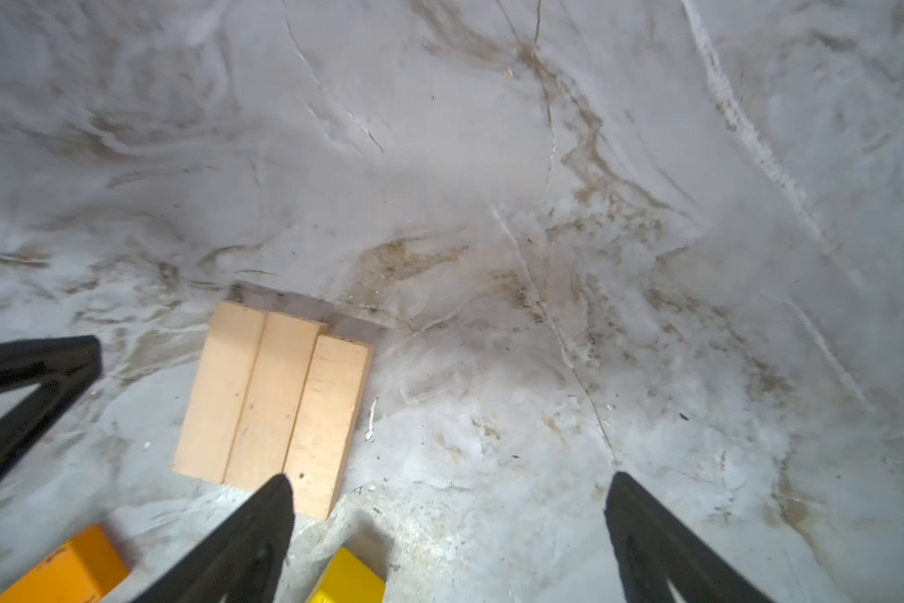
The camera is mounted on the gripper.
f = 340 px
Input: If the image were flipped top-to-bottom, would the yellow block near 349,583 lie to the left or right of the orange block near 81,570?
Output: right
Input: If I slice the image with a vertical cut through the gripper, which piece, left or right, would not contain the orange block near 81,570?
Output: right
